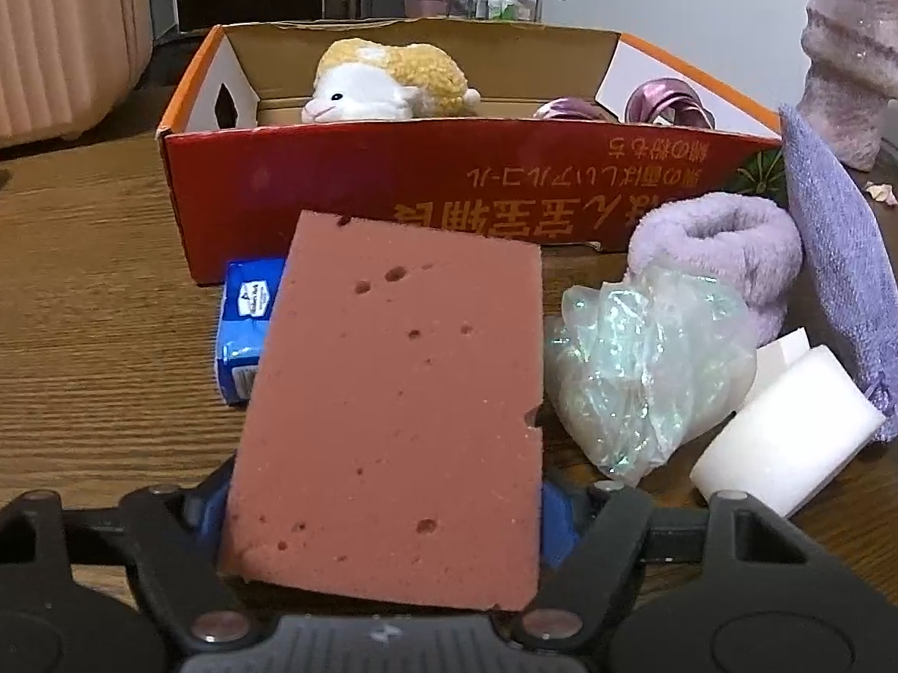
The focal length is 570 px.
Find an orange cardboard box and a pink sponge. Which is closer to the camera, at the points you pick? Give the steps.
Orange cardboard box: pixel (241, 163), depth ≈ 20.0 cm
Pink sponge: pixel (389, 464), depth ≈ 12.0 cm
Depths: 12.0 < 20.0
Closer to the camera: pink sponge
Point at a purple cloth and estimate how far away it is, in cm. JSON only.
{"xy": [742, 241], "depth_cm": 17.8}
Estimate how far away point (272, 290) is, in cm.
19.3
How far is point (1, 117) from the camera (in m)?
0.329
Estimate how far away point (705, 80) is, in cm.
31.6
